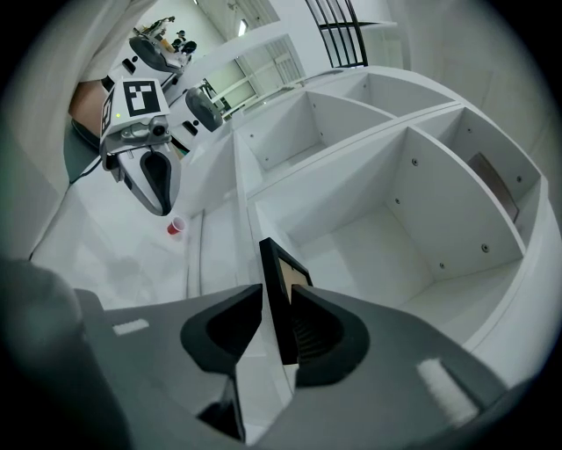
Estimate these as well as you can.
1. Depth-wise, which is further back, pixel (389, 173) or pixel (230, 146)?
Pixel (230, 146).
2. Depth-wise, which is further back, pixel (263, 228) or pixel (212, 178)?
Pixel (212, 178).
3. Depth-wise, which is further back, pixel (318, 272) or pixel (354, 146)?
Pixel (318, 272).
